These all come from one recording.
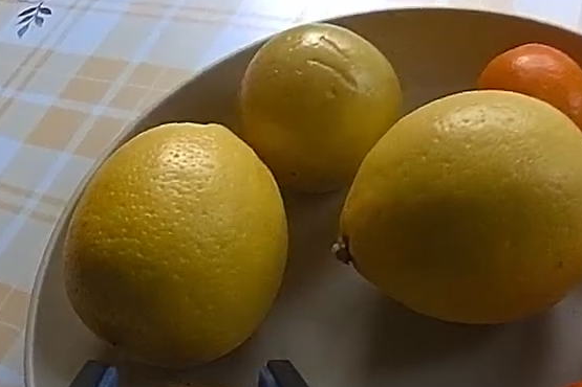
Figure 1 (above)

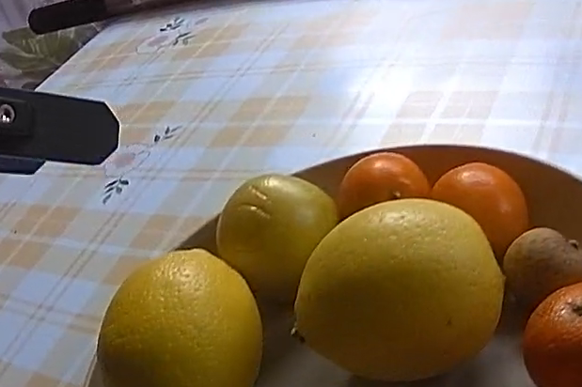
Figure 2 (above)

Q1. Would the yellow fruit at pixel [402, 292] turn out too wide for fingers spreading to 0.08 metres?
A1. No.

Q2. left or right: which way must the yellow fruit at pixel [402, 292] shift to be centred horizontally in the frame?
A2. Left.

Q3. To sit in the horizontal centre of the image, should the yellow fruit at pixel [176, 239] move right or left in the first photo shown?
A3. Right.

